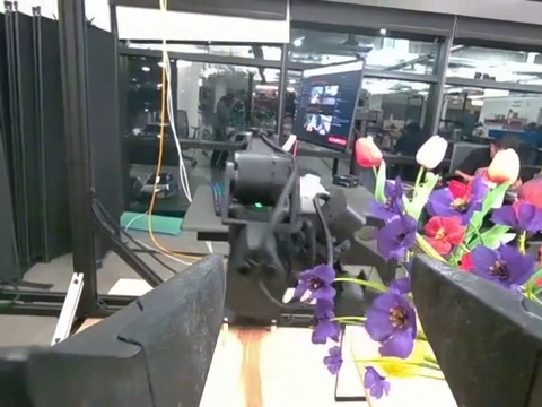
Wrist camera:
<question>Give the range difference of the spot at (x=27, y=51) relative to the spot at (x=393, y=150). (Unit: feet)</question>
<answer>Just about -4.1 feet.</answer>
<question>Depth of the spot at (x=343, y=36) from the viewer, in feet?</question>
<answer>Approximately 11.2 feet.</answer>
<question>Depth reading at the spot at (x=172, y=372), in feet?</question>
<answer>Around 0.2 feet.</answer>
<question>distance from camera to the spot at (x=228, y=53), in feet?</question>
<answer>Approximately 11.3 feet.</answer>
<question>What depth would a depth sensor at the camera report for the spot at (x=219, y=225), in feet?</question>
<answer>I'd say 4.2 feet.</answer>
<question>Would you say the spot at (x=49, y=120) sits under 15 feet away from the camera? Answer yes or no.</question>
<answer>yes</answer>
